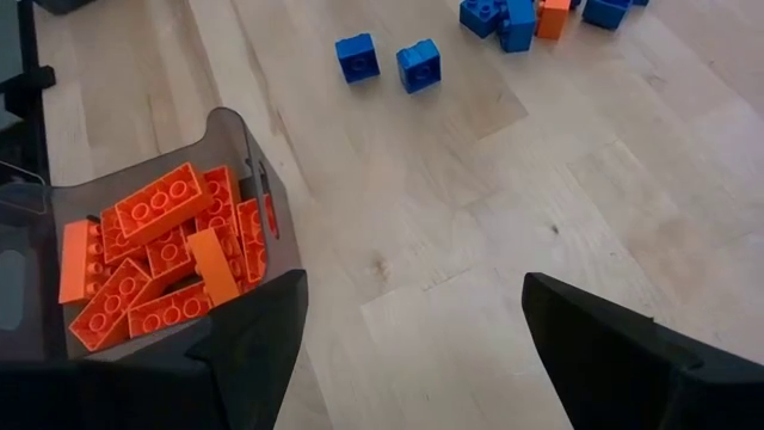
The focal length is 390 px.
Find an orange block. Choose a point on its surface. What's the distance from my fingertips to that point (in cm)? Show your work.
Where the fingertips would meet: pixel (422, 284), depth ≈ 10.9 cm
Orange block: pixel (84, 270), depth ≈ 29.0 cm
Forward = object depth - fingertip depth = 29.0 - 10.9 = 18.1 cm
Right of the fingertips ≈ -23.8 cm
Down from the fingertips ≈ 2.1 cm
Straight-line distance = √(forward² + right² + down²) = √(18.1² + (-23.8)² + 2.1²) = 30.0 cm
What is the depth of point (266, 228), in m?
0.237
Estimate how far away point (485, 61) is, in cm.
33.8
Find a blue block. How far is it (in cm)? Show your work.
Location: (356, 55)
Edges: (351, 37), (363, 77)
Size in the image = √((363 - 351)² + (77 - 37)²) = 42 px
Real size ≈ 3.5 cm
Distance from the camera = focal length × real size / size in the image = 390 × 3.5 / 42 = 32.5 cm
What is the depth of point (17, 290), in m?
0.269
